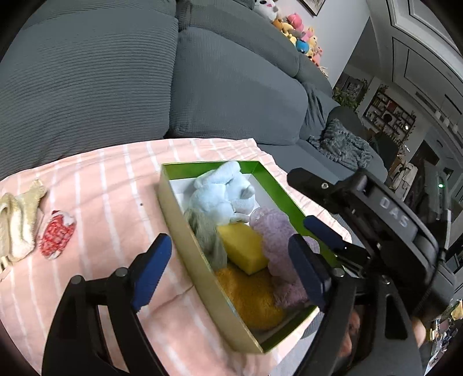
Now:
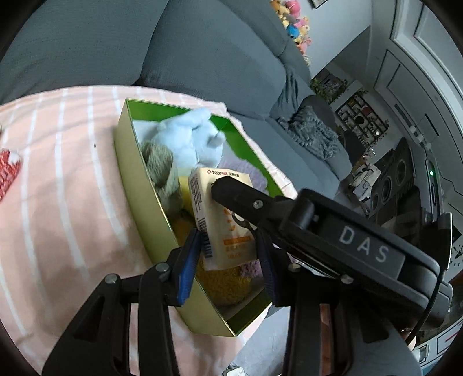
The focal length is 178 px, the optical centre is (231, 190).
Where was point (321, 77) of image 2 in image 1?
[342, 82]
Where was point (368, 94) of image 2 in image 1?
[389, 89]
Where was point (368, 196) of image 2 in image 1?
[406, 195]
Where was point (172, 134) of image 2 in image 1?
[208, 192]
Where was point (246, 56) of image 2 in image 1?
[264, 87]
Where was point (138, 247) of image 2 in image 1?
[190, 288]
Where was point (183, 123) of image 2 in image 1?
[216, 180]
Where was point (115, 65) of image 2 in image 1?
[143, 121]
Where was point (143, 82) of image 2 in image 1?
[173, 131]
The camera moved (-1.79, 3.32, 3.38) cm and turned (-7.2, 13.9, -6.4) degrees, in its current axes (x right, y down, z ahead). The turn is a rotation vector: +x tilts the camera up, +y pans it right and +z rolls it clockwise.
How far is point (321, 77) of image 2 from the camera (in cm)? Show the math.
Match in image 1: (342, 82)
Lens distortion: too large to triangulate
Estimated depth ≈ 315.9 cm
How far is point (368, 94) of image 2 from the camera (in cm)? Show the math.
Match in image 1: (389, 89)
Lens distortion: too large to triangulate
Estimated depth ≈ 281.4 cm
